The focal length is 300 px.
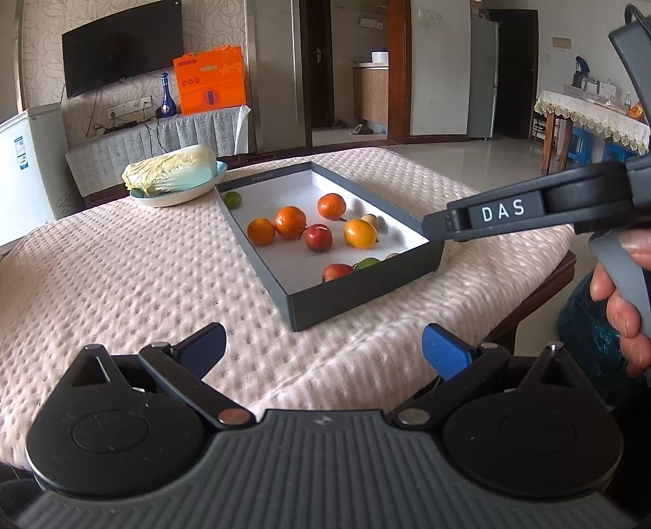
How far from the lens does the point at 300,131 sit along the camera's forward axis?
2259mm

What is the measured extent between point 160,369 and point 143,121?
2.318m

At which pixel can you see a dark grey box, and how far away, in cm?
(346, 301), 26.2 cm

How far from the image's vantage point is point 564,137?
82.47 inches

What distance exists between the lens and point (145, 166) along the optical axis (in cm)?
49.8

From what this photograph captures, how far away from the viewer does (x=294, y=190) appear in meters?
0.509

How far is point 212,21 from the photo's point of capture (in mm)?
1574

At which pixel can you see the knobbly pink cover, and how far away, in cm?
[122, 265], 34.9 cm

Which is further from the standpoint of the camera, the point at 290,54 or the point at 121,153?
the point at 290,54

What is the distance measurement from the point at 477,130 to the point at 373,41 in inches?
66.83

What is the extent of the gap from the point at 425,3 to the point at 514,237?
9.403 ft

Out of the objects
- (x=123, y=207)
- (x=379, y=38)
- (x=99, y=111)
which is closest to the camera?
(x=123, y=207)

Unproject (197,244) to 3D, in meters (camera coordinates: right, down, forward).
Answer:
(-0.169, -0.014, 0.381)

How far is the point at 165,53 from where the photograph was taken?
1515mm

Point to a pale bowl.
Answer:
(182,197)

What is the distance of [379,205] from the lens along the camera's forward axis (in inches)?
14.96

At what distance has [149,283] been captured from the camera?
0.315m

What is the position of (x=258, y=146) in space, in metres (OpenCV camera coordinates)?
(-0.501, -0.835, 2.188)

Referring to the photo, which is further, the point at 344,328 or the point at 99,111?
the point at 99,111

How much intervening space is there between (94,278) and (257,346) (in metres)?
0.274
